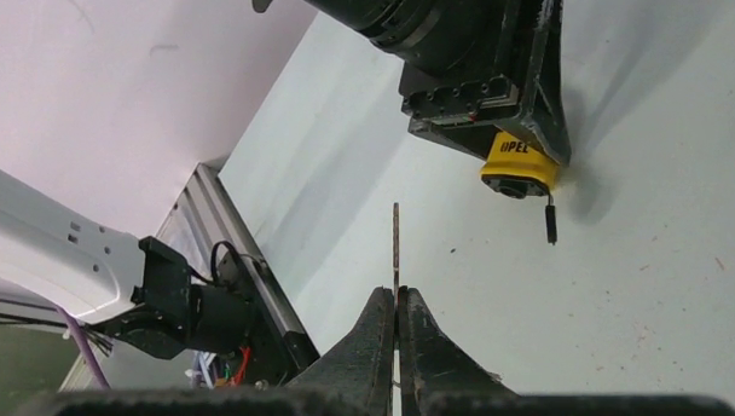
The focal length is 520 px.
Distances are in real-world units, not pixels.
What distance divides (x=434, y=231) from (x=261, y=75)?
44.1cm

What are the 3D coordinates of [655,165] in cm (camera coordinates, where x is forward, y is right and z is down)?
(29.8, 17.1, -2.5)

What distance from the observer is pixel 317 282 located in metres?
0.49

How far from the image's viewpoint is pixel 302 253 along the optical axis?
0.52m

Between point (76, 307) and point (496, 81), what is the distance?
1.156 feet

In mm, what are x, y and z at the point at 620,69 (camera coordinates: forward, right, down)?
(337, 167, -91)

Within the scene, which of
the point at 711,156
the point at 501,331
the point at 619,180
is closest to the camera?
the point at 711,156

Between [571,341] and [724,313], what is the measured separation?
8.2 cm

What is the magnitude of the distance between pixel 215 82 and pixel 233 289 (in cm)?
31.2

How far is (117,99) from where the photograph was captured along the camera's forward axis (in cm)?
67.9

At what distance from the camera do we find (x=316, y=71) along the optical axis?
618 mm

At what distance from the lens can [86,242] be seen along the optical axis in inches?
15.50

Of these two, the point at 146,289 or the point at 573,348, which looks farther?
the point at 146,289

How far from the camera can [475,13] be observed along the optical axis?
0.27m

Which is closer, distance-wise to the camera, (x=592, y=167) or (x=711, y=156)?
(x=711, y=156)

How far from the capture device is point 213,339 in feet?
1.60

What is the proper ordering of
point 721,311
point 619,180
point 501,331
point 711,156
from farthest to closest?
point 501,331 → point 619,180 → point 711,156 → point 721,311

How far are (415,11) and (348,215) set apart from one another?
262 millimetres

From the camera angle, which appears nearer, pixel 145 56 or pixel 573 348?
pixel 573 348

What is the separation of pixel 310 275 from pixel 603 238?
11.02 inches

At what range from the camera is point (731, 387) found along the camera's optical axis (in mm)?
233

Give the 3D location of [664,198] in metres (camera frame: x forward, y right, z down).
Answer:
(0.287, 0.170, -0.005)

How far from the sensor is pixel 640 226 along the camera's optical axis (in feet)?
0.96
